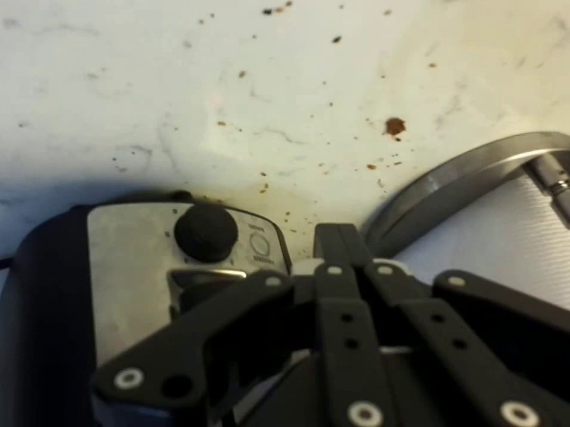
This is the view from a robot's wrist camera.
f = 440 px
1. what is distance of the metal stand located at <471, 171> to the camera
It's about 27.5 centimeters away.
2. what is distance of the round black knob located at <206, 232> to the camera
It's about 19.3 centimeters away.
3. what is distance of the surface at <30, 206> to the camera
It's about 21.0 centimeters away.
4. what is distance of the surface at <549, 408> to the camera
It's about 7.6 centimeters away.
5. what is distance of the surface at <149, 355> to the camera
It's about 9.1 centimeters away.
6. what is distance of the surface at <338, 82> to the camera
It's about 20.2 centimeters away.
